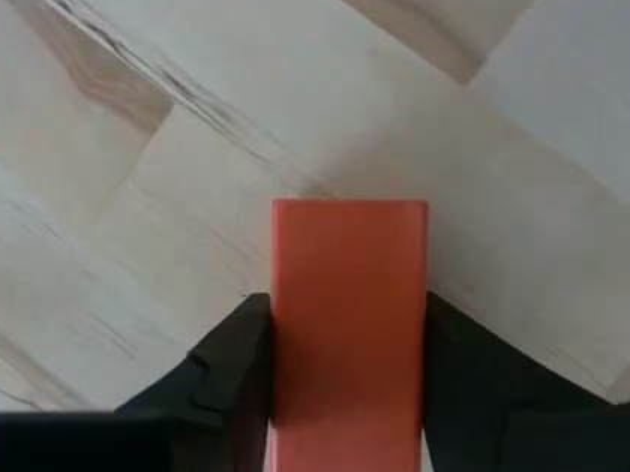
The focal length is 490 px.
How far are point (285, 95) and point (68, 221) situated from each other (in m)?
0.07

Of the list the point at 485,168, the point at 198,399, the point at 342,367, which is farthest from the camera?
the point at 485,168

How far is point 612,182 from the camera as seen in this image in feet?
0.36

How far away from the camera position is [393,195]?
11.5 centimetres

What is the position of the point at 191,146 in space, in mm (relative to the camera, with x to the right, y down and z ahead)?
(-31, -23, 121)

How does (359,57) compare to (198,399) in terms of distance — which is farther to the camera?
(359,57)

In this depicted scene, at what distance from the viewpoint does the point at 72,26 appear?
0.407 ft

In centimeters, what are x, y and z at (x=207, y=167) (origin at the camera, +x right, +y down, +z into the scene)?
(-2.7, -1.7, 12.1)

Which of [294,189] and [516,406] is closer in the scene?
[516,406]

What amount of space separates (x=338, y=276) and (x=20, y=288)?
93 millimetres

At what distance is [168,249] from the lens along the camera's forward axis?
0.404 ft

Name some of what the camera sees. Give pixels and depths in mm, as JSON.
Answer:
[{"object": "orange-coral block", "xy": [348, 261], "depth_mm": 92}]

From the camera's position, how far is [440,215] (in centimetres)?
11.4

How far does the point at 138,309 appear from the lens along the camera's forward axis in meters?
0.12

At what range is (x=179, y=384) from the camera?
0.213 ft

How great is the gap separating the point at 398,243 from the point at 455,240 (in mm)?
28

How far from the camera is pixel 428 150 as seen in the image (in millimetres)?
114

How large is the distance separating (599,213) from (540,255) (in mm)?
15
